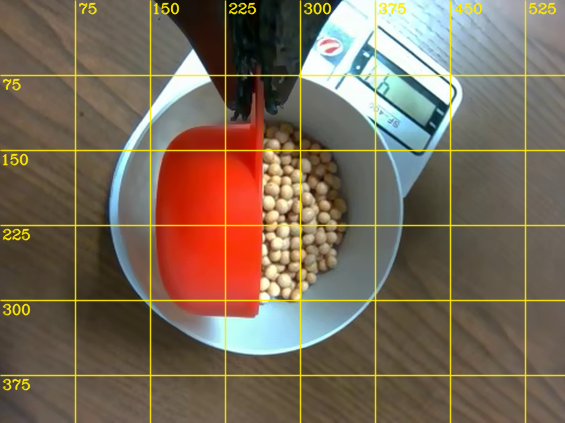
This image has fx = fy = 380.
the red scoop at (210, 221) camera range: 9 cm
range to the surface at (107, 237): 23 cm
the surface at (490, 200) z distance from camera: 27 cm
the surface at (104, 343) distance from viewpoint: 23 cm
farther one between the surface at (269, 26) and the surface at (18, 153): The surface at (18, 153)
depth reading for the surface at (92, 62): 22 cm
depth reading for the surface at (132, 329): 23 cm
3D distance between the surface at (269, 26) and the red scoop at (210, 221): 5 cm
